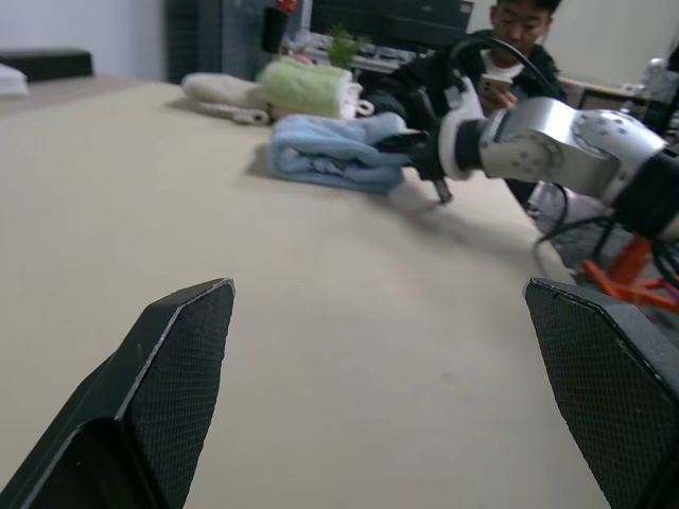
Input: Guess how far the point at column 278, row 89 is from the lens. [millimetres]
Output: 590mm.
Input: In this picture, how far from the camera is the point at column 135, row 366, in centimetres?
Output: 6.3cm.
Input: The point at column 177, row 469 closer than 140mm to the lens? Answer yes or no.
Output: Yes.
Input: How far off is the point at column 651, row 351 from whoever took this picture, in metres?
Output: 0.064m.
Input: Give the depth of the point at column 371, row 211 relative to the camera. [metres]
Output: 0.388m.
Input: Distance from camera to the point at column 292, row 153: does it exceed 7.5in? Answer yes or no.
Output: Yes.
